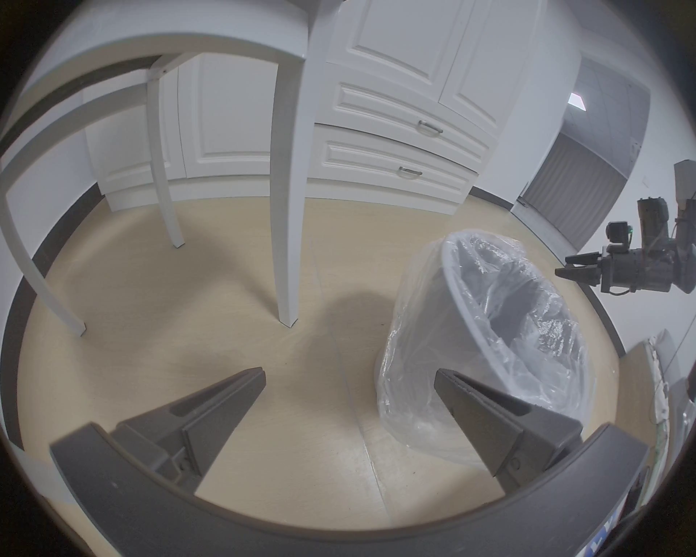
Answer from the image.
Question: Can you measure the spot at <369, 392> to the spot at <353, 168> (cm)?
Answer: 66.7 centimeters

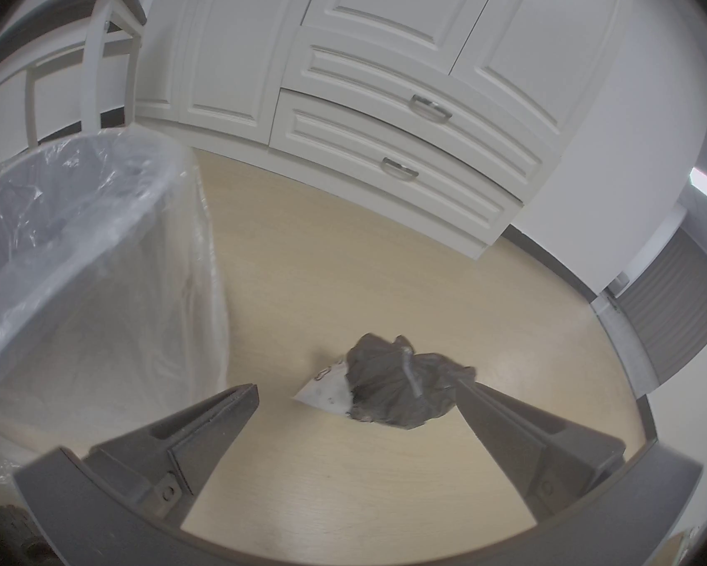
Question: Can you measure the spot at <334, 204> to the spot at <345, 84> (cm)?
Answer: 33.5 centimeters

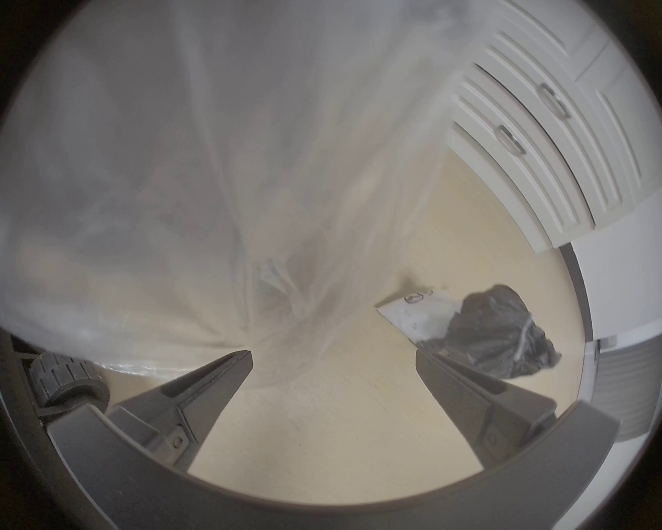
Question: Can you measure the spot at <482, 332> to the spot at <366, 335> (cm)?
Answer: 13.6 centimeters

